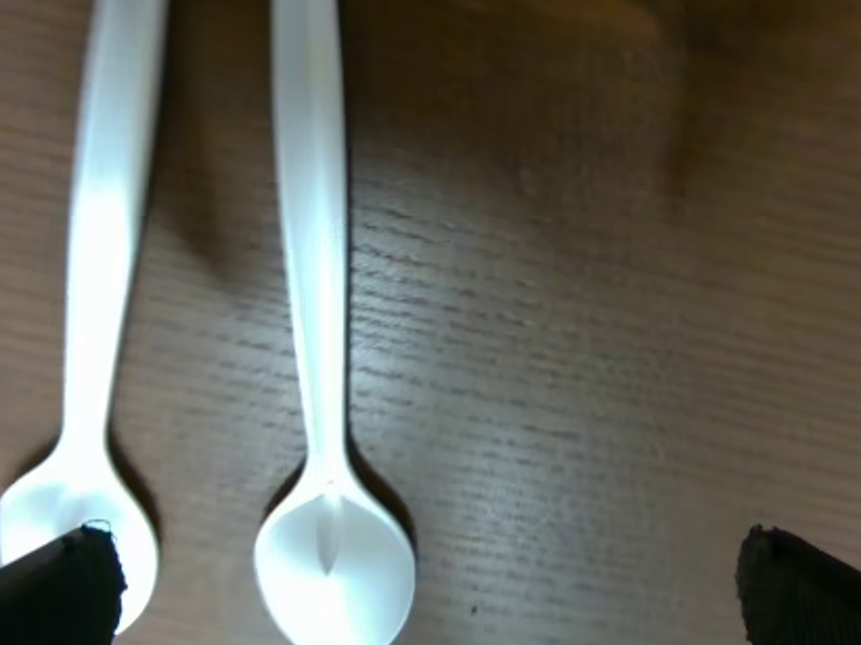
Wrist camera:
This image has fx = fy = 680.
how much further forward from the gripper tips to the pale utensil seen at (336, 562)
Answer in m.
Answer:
0.046
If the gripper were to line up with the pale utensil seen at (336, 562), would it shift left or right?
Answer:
left
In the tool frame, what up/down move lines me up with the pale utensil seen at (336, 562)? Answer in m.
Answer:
down by 0.046
